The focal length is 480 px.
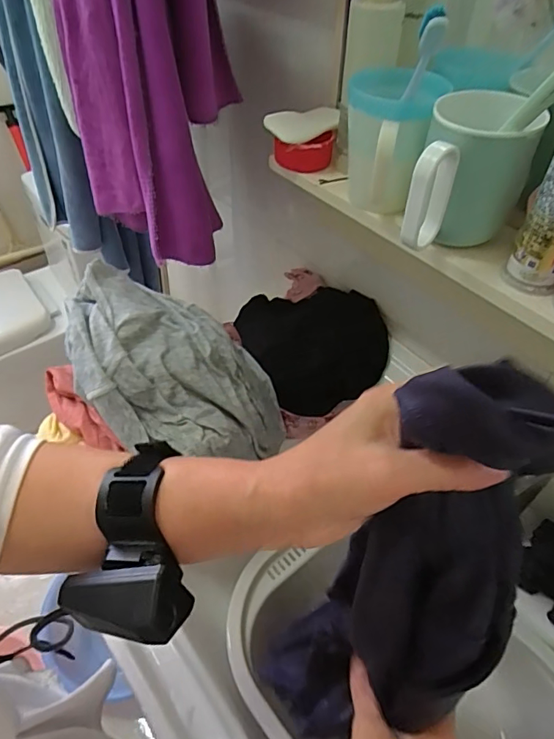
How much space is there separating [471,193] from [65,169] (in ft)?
1.91

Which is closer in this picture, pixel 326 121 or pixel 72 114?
pixel 326 121

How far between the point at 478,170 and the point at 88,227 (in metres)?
0.59

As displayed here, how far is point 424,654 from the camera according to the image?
283mm

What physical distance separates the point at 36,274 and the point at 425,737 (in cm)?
155.2

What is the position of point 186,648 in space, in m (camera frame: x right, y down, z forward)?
(-0.086, 0.265, 0.459)

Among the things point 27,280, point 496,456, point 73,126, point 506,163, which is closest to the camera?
point 496,456

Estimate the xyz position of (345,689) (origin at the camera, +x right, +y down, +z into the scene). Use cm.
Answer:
(5.1, 23.7, 35.6)

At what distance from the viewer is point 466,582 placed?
23.6cm

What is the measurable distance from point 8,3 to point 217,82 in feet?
1.00

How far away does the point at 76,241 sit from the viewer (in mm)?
761

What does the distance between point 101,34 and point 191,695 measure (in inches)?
26.03

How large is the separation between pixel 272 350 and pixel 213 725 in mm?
393

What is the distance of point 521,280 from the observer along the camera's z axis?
14.83 inches

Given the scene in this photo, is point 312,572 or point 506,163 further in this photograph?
point 312,572

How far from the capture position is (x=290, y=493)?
0.784 ft

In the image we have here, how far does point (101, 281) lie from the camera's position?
20.33 inches

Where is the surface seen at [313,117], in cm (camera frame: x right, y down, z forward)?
(3.9, -26.7, 51.2)

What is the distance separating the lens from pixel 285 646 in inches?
16.69

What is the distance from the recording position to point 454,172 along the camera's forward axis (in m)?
0.36

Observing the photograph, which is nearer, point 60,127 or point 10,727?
point 10,727

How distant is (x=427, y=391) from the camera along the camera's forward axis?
200mm

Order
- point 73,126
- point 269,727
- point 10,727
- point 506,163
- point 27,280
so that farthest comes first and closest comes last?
point 27,280 → point 73,126 → point 269,727 → point 506,163 → point 10,727
